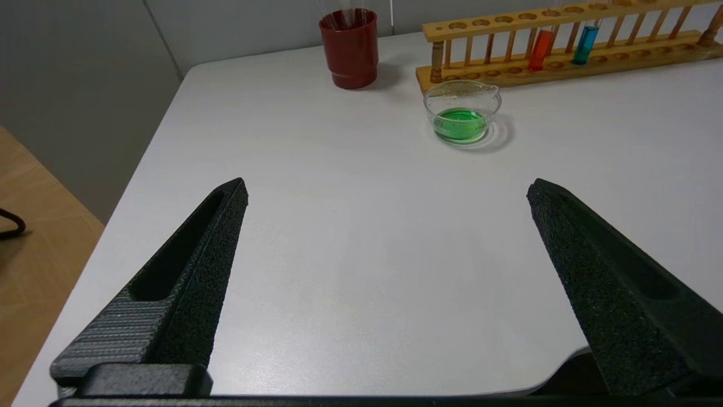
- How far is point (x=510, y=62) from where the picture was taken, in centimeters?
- ~52.3 centimeters
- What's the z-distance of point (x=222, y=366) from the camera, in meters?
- ~0.279 meters
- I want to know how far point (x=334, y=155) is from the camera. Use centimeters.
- ~44.3 centimeters
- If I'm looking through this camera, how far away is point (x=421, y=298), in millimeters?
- ~299 millimeters
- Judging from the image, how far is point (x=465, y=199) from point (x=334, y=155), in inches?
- ~6.5 inches
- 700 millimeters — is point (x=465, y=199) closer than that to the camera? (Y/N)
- Y
